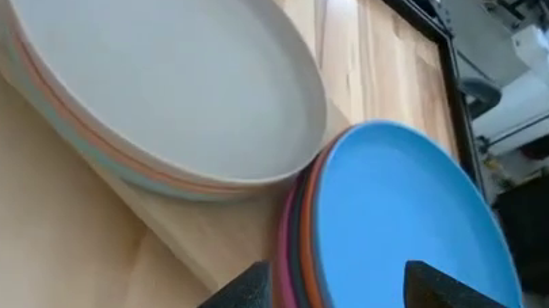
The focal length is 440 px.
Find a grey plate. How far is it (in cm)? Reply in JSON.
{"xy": [164, 65], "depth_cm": 25.7}
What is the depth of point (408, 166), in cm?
32.6
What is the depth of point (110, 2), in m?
0.247
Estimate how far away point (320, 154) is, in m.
0.252
